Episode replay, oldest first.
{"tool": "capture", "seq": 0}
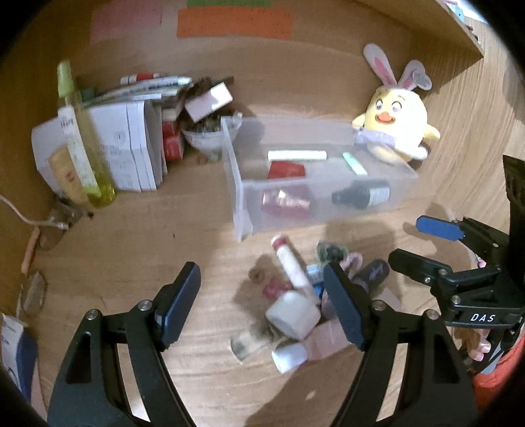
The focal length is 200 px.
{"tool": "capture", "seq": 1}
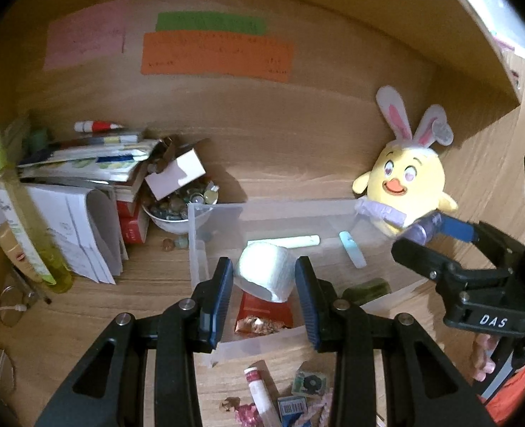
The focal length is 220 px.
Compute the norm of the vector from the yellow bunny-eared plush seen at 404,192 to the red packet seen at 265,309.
28.0 cm
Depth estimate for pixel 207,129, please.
29.4 cm
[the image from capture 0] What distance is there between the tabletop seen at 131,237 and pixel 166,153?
14.5 cm
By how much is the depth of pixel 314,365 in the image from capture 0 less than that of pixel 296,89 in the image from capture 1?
15.4 cm
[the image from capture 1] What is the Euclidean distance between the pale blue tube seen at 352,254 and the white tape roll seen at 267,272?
23.6 cm
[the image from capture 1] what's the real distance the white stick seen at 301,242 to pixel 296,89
22.5 cm
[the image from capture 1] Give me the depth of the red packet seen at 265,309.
20.3 cm
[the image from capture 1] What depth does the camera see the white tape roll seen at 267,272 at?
11.4 cm
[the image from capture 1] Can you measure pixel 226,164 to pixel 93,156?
20.2 cm
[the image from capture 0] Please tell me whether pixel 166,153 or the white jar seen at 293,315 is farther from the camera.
pixel 166,153
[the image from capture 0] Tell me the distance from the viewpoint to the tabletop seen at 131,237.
20.5 cm
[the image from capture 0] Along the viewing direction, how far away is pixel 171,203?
25.0 cm
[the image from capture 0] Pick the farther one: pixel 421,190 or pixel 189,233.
pixel 421,190
